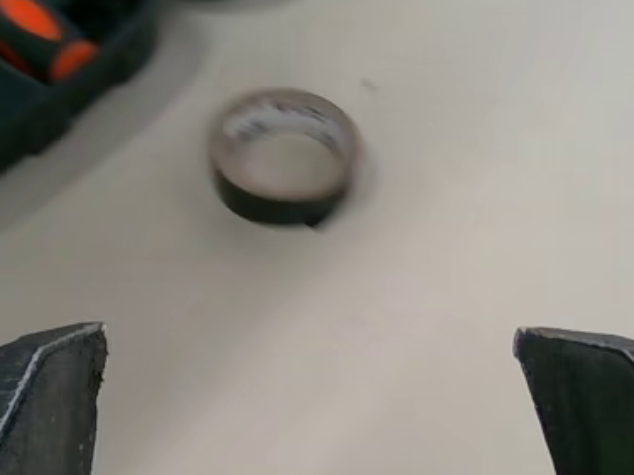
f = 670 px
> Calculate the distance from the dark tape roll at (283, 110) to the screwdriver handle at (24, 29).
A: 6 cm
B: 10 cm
B
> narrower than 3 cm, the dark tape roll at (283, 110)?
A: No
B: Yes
A
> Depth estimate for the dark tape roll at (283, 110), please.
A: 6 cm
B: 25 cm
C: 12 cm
B
